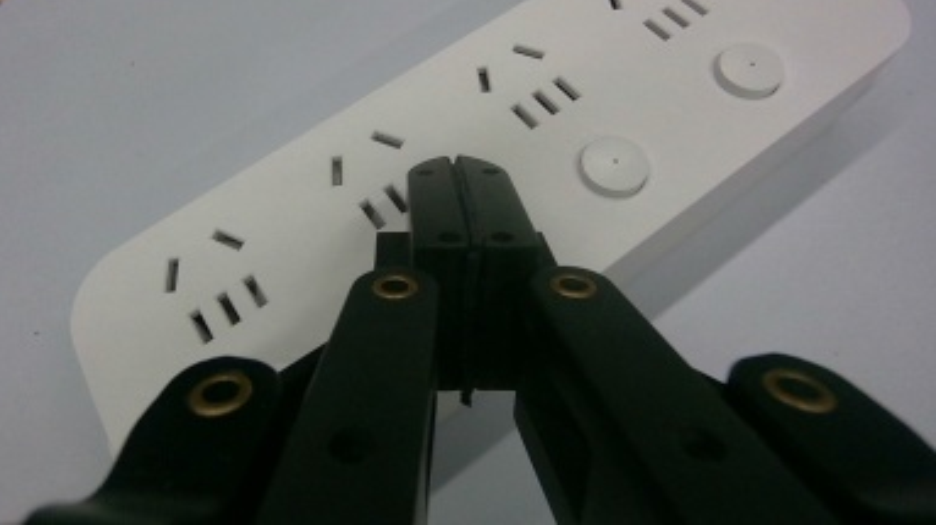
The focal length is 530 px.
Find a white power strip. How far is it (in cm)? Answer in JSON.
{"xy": [533, 123], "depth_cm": 12.2}
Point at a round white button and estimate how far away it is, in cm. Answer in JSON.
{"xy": [612, 167], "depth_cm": 11.4}
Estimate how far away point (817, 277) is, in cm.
13.4
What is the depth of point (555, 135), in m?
0.120
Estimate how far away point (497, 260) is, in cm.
8.2
